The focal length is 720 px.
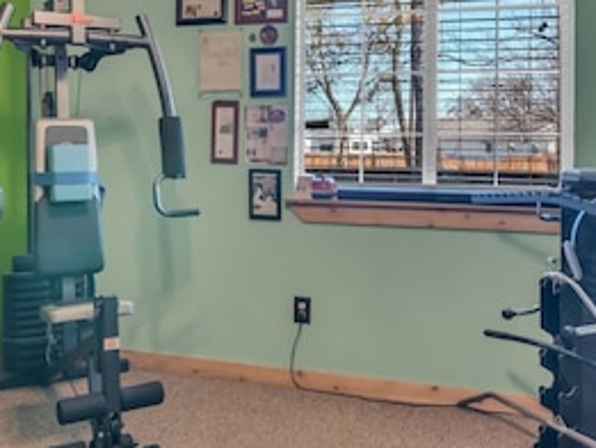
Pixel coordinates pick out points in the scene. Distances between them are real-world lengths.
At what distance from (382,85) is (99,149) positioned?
154 centimetres

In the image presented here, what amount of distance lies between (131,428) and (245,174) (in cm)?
127

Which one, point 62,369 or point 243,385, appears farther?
point 243,385

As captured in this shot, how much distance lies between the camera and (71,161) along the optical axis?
290 centimetres

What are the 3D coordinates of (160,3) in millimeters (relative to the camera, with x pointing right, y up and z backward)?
(-707, 1138, -3619)

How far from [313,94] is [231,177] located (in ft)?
1.90

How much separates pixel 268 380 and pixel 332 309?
48cm

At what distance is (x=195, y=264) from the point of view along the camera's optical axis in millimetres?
3697

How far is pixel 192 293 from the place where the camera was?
3.71 metres

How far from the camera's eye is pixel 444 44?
10.7ft

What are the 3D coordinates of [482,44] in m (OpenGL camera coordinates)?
(0.82, 0.81, -3.20)

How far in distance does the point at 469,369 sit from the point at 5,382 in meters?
2.13

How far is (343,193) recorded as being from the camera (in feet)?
11.3

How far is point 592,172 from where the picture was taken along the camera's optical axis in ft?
7.87

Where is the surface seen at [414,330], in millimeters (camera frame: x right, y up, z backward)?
(527, -474, -3382)

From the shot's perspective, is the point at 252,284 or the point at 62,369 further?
the point at 252,284

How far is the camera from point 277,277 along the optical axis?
11.7 feet

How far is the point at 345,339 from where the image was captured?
348 centimetres

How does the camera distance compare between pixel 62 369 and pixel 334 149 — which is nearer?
pixel 62 369

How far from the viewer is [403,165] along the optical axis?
338 cm

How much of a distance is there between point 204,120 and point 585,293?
2035 mm
